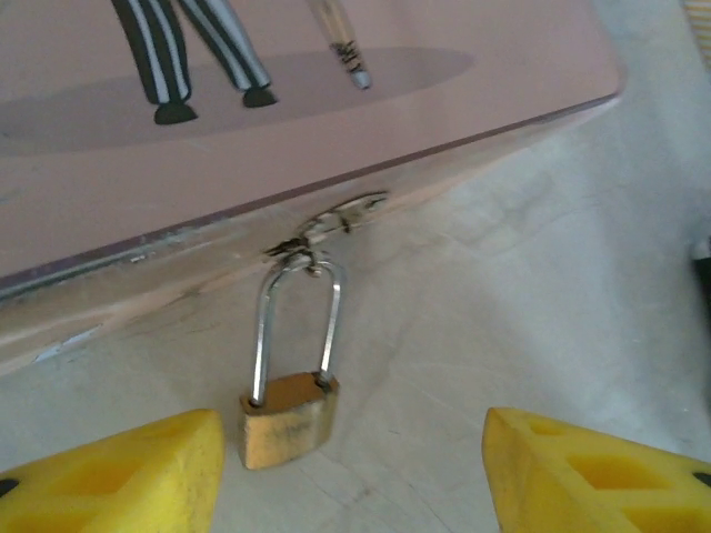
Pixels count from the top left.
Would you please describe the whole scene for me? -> A brass-coloured padlock hangs by its long shackle from a metal clasp on the edge of a pink, box-like object with striped legs pictured on it. The background is a plain pale grey surface, and two yellow gripper fingers reach in from the bottom corners.
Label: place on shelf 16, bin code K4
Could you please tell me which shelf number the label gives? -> The label gives shelf 16.
What's the straight distance from the point at column 437, row 215 over to the pink box located at column 333, row 133? -> 13.3 centimetres
Does the point at column 549, row 124 or the point at column 139, row 488 sit farther from the camera? -> The point at column 549, row 124
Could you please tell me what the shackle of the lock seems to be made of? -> The shackle seems to be made of shiny metal.
Which one is closer up, the padlock located at column 290, row 416 or the pink box located at column 333, row 133? -> The pink box
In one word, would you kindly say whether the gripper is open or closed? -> Open
